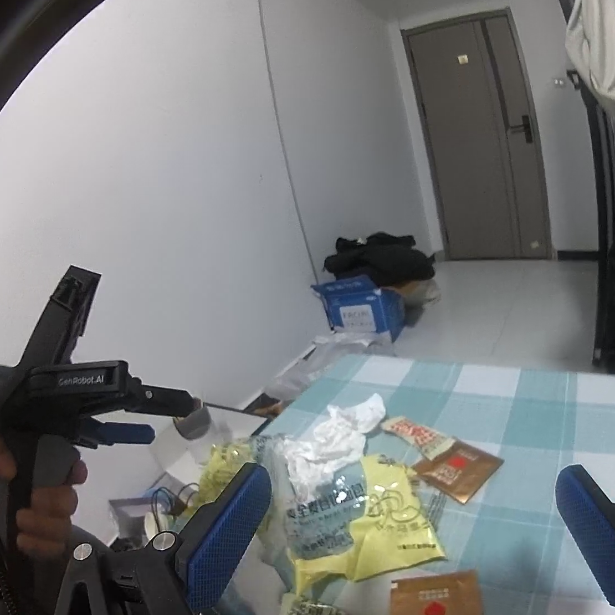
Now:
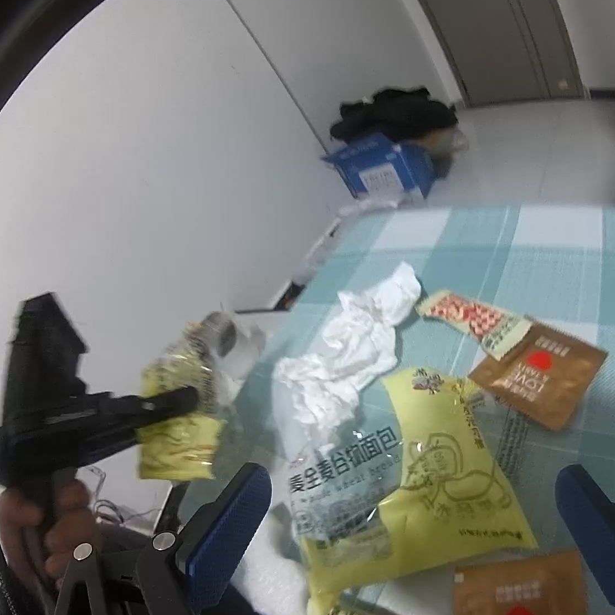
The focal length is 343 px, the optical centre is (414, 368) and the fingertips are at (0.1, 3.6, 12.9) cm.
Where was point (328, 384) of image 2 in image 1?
[313, 464]
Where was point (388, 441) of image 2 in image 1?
[357, 492]
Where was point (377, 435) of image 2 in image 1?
[351, 488]
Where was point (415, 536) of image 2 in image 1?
[369, 548]
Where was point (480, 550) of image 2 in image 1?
[409, 561]
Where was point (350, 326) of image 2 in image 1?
[335, 428]
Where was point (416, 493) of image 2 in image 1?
[373, 519]
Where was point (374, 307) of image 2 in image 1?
[354, 418]
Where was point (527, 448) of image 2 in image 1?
[444, 512]
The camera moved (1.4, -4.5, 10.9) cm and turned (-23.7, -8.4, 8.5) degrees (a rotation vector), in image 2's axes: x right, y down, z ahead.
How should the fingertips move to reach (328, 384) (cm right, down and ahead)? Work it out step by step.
In image 1: (313, 464)
Lens distortion: too large to triangulate
Estimated depth ≈ 22.4 cm
Right of the camera = (x − centre x) × depth ÷ focal length = (328 − 414) × 22.4 ÷ 343 = -5.6 cm
Down from the camera = (y − centre y) × depth ÷ focal length = (384 − 368) × 22.4 ÷ 343 = 1.0 cm
From the fingertips = (right, down, depth) − fingertips = (-5.6, 1.0, 22.4) − (0.1, 3.6, 12.9) = (-5.7, -2.6, 9.5) cm
Between the fingers? no
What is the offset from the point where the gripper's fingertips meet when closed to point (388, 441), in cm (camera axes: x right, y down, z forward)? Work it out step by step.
In image 1: (357, 492)
Lens distortion: too large to triangulate
Estimated depth ≈ 16.1 cm
Right of the camera = (x − centre x) × depth ÷ focal length = (388 − 414) × 16.1 ÷ 343 = -1.2 cm
Down from the camera = (y − centre y) × depth ÷ focal length = (441 − 368) × 16.1 ÷ 343 = 3.4 cm
From the fingertips = (right, down, depth) − fingertips = (-1.2, 3.4, 16.1) − (0.1, 3.6, 12.9) = (-1.3, -0.2, 3.2) cm
Between the fingers? no
